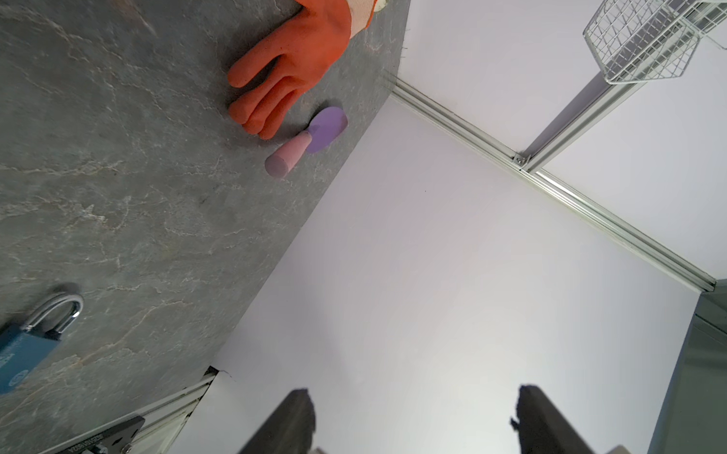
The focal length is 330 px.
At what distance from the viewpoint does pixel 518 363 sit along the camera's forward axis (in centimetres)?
71.2

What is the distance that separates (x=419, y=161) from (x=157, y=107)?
24.30 inches

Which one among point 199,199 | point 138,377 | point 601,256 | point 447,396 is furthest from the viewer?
point 601,256

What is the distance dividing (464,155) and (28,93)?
2.495 feet

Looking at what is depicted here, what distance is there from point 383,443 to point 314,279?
347 mm

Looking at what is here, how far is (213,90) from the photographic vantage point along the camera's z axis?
0.276 meters

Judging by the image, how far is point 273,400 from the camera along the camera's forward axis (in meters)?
0.690

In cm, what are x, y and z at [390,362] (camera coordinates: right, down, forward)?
(6.3, 27.4, 70.8)

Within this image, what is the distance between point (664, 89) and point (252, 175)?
620 millimetres

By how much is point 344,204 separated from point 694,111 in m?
0.652

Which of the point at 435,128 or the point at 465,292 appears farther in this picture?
the point at 435,128

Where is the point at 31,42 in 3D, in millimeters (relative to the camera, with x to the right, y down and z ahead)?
(-145, -77, 166)

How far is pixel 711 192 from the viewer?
0.544m

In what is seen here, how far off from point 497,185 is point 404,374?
0.478 m

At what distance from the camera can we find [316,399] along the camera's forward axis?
693mm

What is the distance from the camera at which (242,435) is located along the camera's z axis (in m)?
0.682

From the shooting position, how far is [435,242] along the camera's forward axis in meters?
0.755

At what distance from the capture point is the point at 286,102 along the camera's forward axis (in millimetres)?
346

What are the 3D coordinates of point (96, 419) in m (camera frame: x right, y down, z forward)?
(-0.275, 0.189, 0.389)

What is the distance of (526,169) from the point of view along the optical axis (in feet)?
2.502

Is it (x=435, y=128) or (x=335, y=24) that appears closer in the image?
(x=335, y=24)

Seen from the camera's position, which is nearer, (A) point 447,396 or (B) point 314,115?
(B) point 314,115

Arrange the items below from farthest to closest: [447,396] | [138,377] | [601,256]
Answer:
1. [601,256]
2. [447,396]
3. [138,377]
